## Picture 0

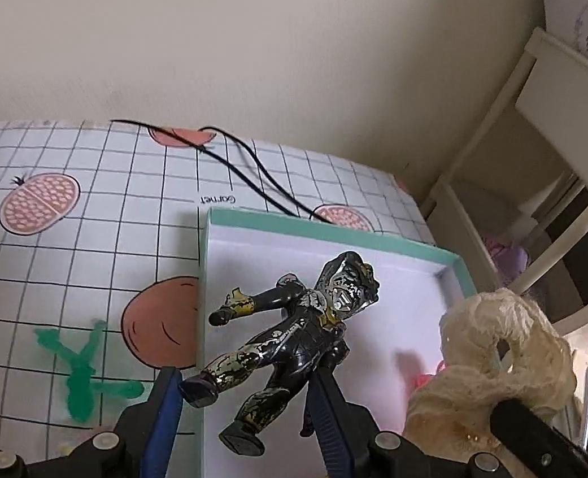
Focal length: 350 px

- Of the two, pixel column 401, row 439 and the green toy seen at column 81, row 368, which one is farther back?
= green toy seen at column 81, row 368
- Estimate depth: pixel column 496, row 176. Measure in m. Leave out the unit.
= 0.485
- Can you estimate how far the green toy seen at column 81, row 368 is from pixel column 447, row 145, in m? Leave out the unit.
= 0.495
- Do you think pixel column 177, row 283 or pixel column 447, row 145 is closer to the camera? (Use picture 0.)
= pixel column 177, row 283
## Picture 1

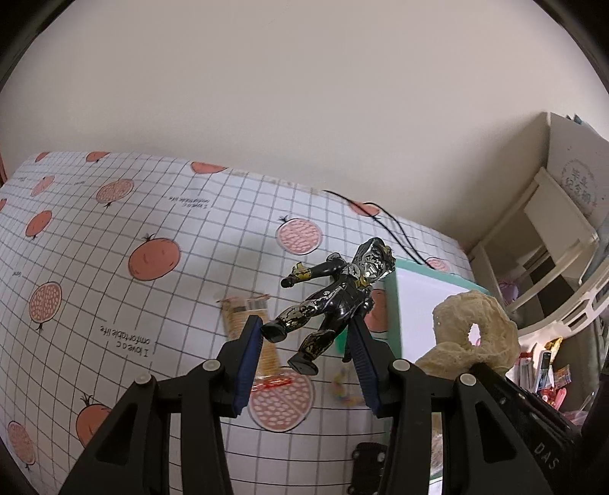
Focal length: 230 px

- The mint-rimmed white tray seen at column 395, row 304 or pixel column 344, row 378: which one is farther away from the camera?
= mint-rimmed white tray seen at column 395, row 304
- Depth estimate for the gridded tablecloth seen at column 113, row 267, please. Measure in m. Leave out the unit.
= 0.219
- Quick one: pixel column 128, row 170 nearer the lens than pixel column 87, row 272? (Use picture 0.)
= no
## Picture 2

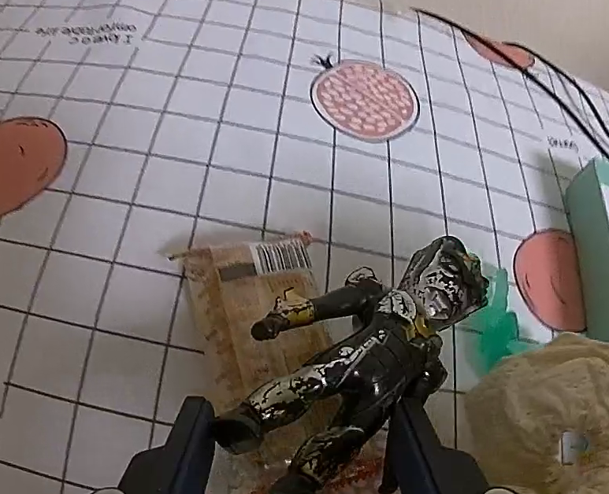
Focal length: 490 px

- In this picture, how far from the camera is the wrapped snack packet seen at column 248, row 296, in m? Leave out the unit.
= 0.163
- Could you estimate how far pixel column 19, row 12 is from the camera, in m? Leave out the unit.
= 0.257
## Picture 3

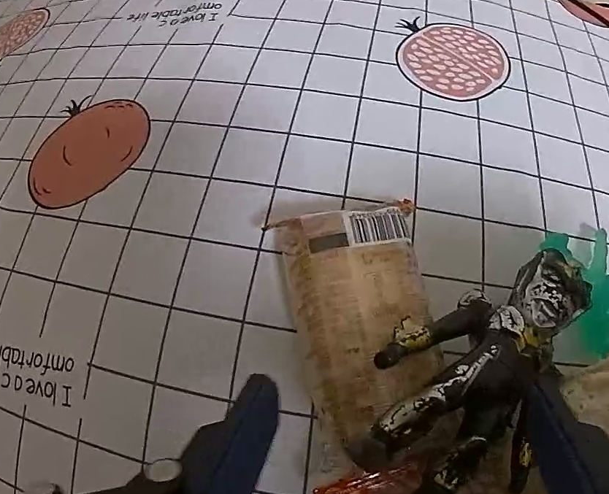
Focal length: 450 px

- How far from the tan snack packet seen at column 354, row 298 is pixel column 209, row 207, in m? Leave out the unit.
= 0.080
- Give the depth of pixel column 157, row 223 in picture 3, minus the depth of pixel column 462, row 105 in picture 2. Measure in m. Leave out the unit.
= -0.106
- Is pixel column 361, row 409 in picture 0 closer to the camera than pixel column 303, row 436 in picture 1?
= yes
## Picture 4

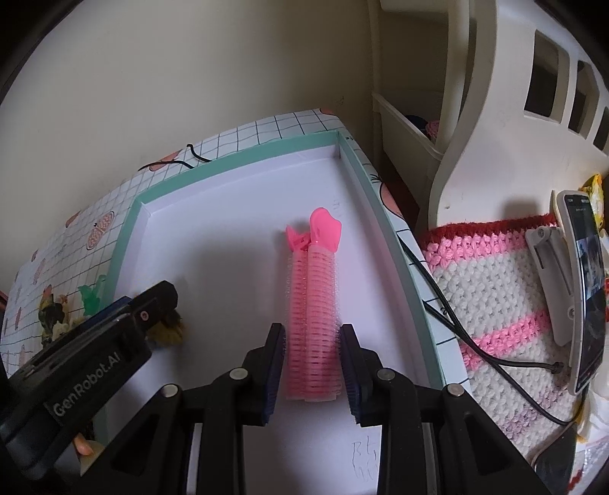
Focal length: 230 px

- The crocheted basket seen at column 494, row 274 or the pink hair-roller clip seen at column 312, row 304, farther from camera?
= crocheted basket
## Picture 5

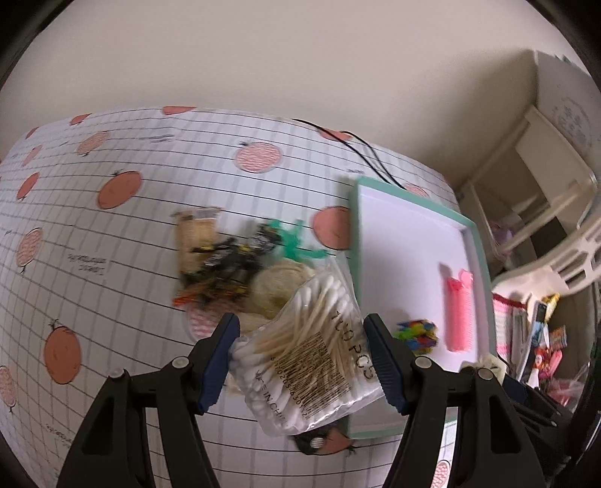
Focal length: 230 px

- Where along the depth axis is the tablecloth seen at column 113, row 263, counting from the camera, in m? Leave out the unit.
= 0.187
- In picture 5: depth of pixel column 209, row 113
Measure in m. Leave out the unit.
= 0.322
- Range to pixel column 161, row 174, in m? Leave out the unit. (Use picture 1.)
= 0.333
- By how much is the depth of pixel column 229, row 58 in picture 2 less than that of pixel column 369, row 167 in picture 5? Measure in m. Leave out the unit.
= 0.081
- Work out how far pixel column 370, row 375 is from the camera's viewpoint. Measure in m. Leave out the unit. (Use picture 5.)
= 0.093
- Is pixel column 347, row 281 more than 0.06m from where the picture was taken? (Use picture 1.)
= yes
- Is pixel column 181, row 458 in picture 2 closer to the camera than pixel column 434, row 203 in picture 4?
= yes
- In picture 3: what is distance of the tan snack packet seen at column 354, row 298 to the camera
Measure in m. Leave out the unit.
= 0.137
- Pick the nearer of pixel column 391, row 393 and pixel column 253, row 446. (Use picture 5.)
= pixel column 391, row 393
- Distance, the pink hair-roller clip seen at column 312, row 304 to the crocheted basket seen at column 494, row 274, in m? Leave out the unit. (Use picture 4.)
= 0.150
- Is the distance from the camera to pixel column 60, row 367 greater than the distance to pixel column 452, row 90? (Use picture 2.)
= no
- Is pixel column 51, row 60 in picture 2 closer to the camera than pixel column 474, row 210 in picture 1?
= yes
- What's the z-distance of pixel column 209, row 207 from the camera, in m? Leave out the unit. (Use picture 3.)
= 0.184
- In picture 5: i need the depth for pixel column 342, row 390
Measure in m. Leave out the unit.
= 0.088
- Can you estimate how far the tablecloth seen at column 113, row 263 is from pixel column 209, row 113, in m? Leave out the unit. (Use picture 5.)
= 0.294
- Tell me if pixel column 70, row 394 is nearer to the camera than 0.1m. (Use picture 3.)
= no
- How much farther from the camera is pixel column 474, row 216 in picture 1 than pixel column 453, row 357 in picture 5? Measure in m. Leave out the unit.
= 0.220
